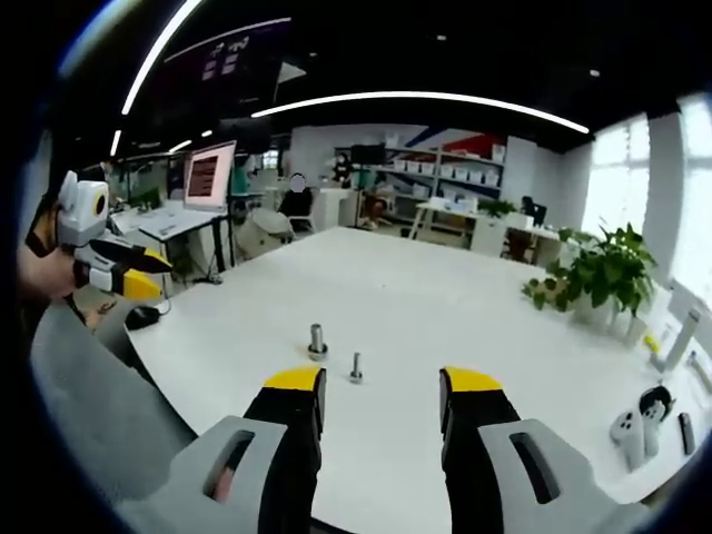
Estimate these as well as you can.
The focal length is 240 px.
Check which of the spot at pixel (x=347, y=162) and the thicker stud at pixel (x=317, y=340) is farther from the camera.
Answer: The spot at pixel (x=347, y=162), by depth.
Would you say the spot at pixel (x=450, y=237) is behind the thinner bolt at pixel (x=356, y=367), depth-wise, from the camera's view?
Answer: Yes
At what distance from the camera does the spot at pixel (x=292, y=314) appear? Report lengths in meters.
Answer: 0.506 meters, roughly.
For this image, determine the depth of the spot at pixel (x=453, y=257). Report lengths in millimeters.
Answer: The spot at pixel (x=453, y=257) sits about 1023 millimeters away.
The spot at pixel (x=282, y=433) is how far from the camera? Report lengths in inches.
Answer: It's roughly 2.0 inches from the lens.
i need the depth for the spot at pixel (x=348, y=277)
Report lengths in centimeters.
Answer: That's 71.9 centimeters.
